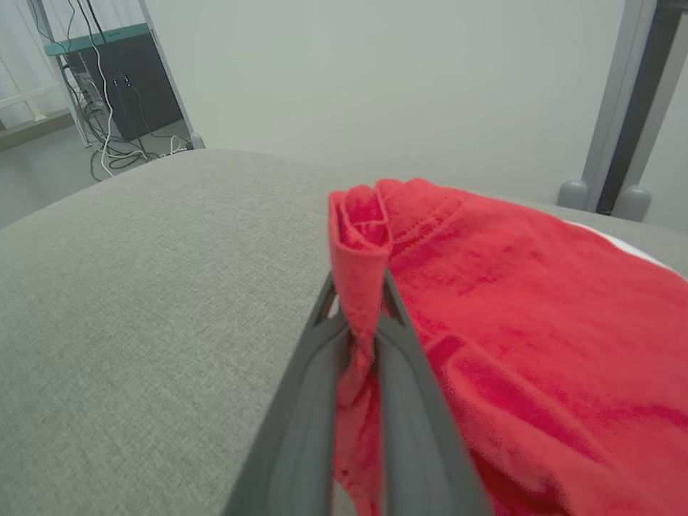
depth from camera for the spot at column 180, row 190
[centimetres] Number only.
39.5
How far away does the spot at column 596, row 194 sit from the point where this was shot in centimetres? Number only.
56.5
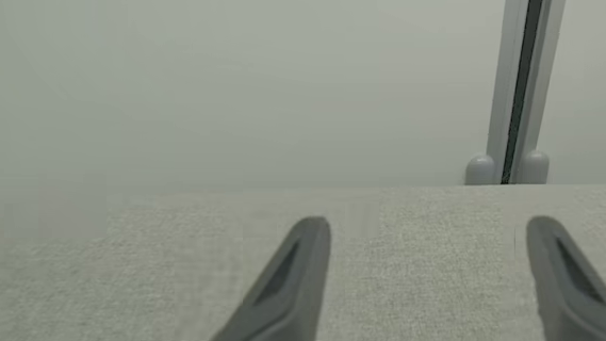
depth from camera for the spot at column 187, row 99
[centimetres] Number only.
71.2
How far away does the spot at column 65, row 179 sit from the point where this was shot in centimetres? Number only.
77.2
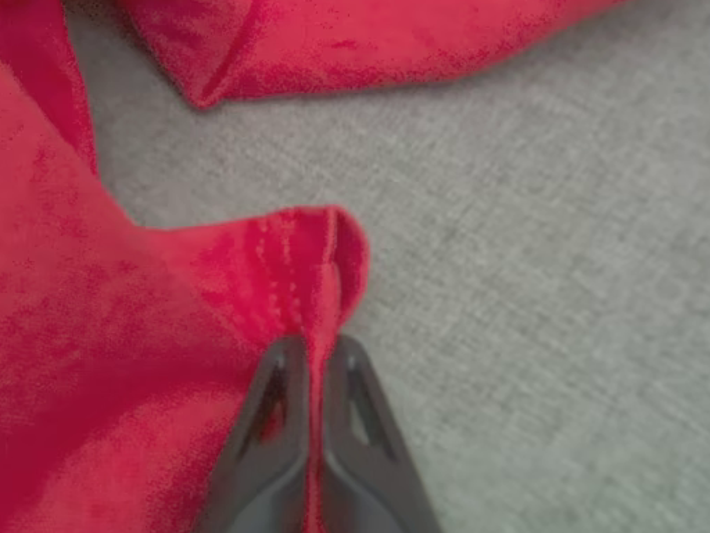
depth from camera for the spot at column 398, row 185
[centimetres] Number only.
11.7
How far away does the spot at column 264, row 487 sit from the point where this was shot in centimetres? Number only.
7.3
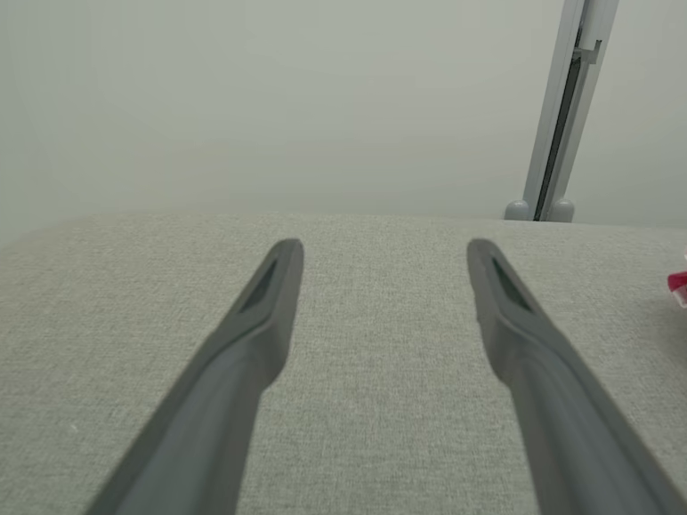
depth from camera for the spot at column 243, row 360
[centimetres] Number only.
7.7
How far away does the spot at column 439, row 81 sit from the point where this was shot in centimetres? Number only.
66.1
